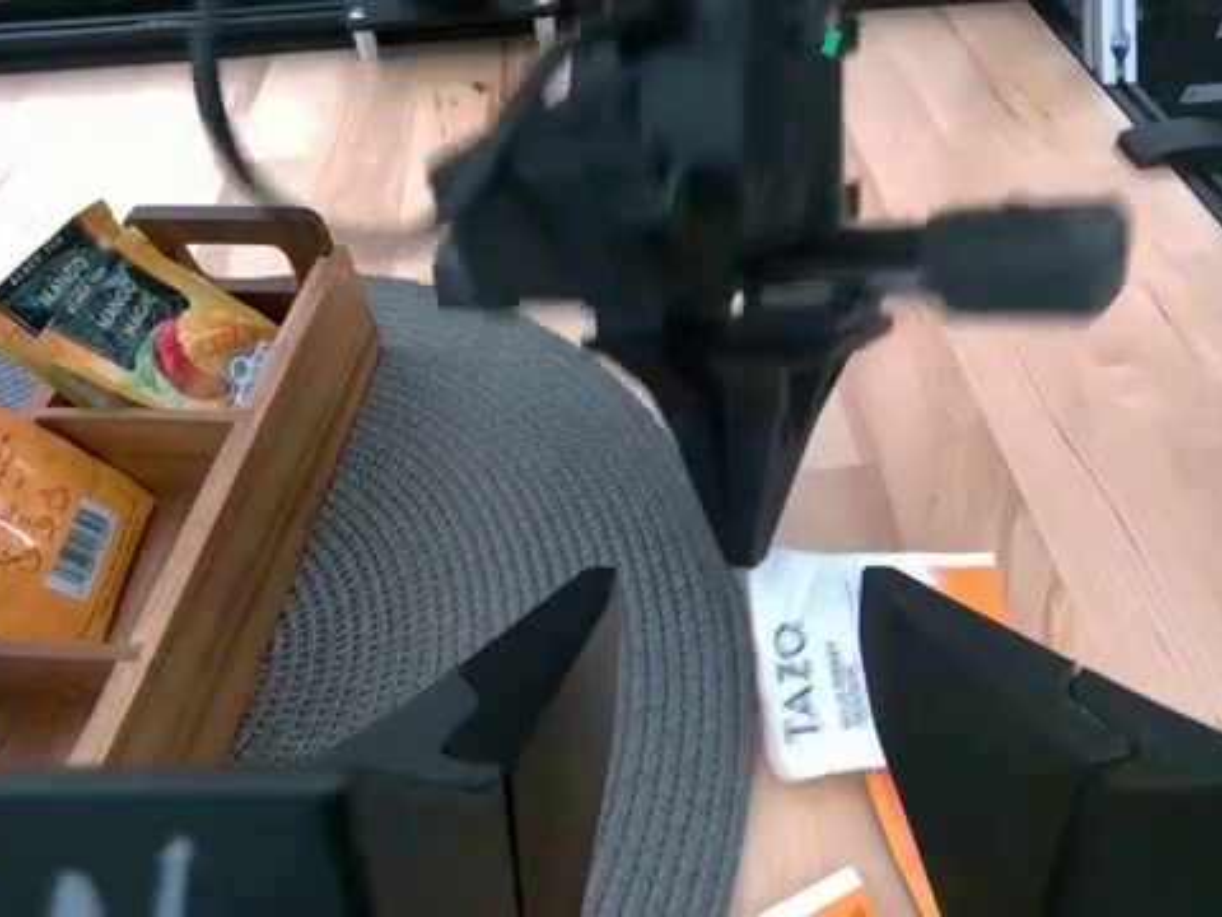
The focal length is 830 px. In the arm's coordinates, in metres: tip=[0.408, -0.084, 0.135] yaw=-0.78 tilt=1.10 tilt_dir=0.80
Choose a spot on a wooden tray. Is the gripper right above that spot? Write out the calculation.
Wooden tray: pixel (133, 701)
Where the gripper would land: (720, 904)
Gap right in the picture: about -0.138 m
Gap up in the picture: about 0.030 m
Picture right, in the arm's axes = (cos(yaw), sin(yaw)) = (cos(-0.78), sin(-0.78)) = (0.711, -0.703)
Picture up, in the arm's axes = (-sin(yaw), cos(yaw)) = (0.703, 0.711)
Move = gap right * picture right + gap up * picture up = -0.138 * (0.711, -0.703) + 0.030 * (0.703, 0.711) = (-0.077, 0.118) m
Goal = tip + move = (0.408, -0.084) + (-0.077, 0.118) = (0.331, 0.034) m
Length of the move = sqrt((-0.077)^2 + 0.118^2) = 0.141 m
Lined up (within 0.02 m)? 0.141 >= 0.02, so no
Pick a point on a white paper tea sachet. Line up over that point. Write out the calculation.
White paper tea sachet: pixel (800, 584)
Where the gripper would land: (720, 904)
Gap right in the picture: about 0.029 m
Gap up in the picture: about 0.092 m
Picture right, in the arm's axes = (cos(yaw), sin(yaw)) = (cos(-0.78), sin(-0.78)) = (0.711, -0.703)
Picture up, in the arm's axes = (-sin(yaw), cos(yaw)) = (0.703, 0.711)
Move = gap right * picture right + gap up * picture up = 0.029 * (0.711, -0.703) + 0.092 * (0.703, 0.711) = (0.085, 0.045) m
Goal = tip + move = (0.408, -0.084) + (0.085, 0.045) = (0.493, -0.039) m
Length of the move = sqrt(0.085^2 + 0.045^2) = 0.096 m
Lined up to begin with (within 0.02 m)? 0.096 >= 0.02, so no
